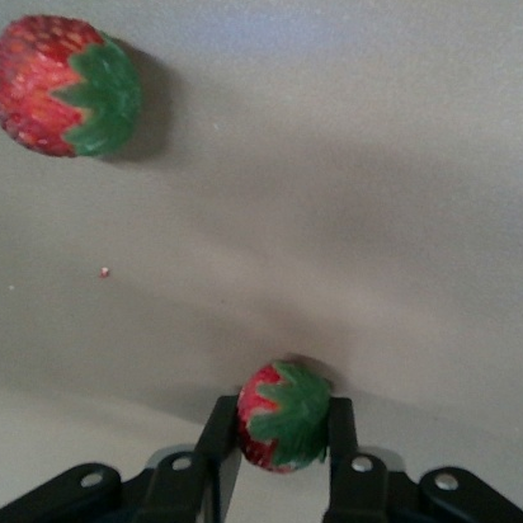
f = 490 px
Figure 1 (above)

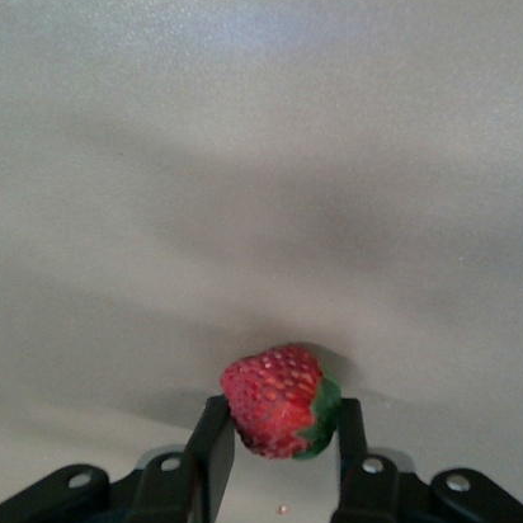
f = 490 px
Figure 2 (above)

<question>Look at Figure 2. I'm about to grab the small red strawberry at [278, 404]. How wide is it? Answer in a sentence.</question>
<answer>To fit around the small red strawberry at [278, 404], the fingers should spread 3.2 cm.</answer>
